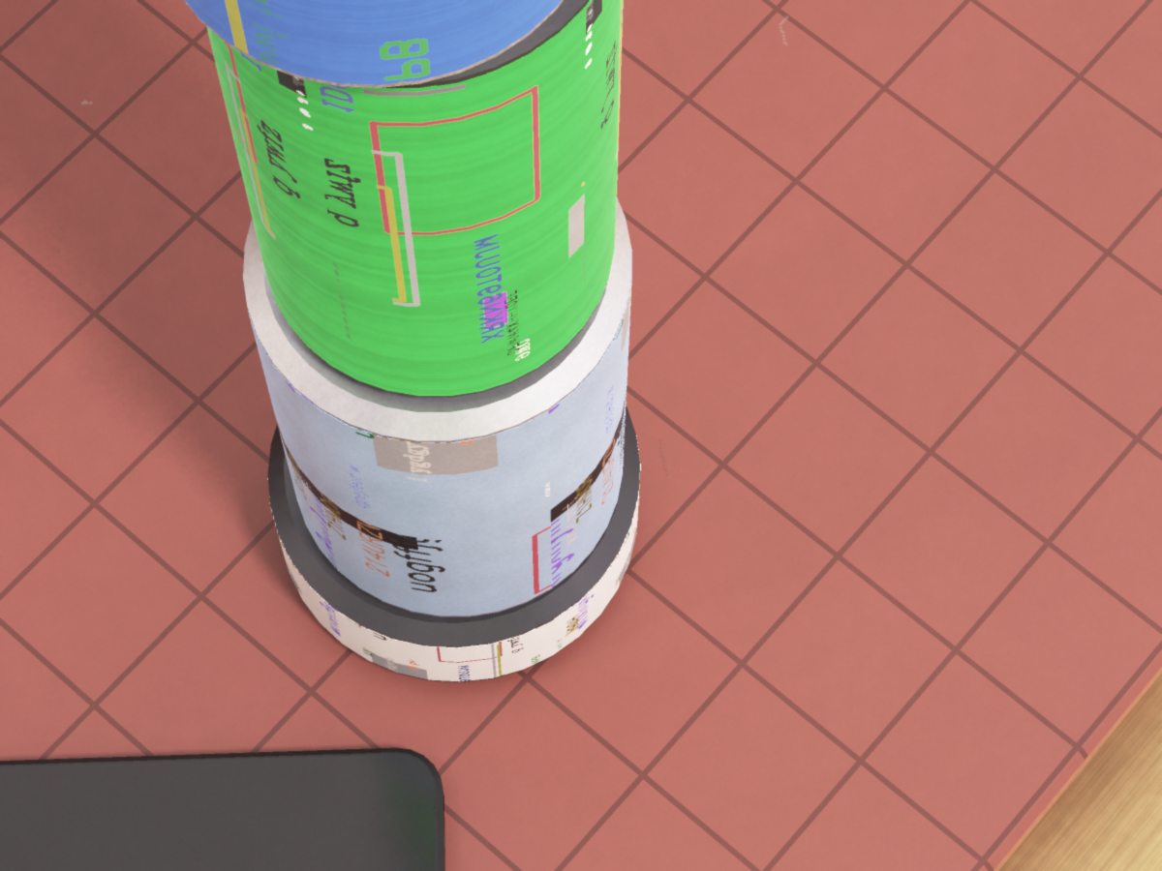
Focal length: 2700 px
Operator: Does the point at (346, 375) lie beyond 20cm of the camera? Yes or no?
Robot: Yes.
Operator: Where along the depth axis is the point at (656, 839), counting from the camera? Give it in cm. Round it. Number only.
Robot: 61
Operator: The point at (290, 761) vs the point at (382, 415): is the first one farther from the camera? Yes or no?
Robot: Yes.
Operator: What is the distance between the point at (346, 375) and the point at (656, 839), measured point to point? Give it in cm. Round it. Number only.
Robot: 17
Operator: Estimate depth: the point at (826, 427). Give it in cm. Round it. Number only.
Robot: 65
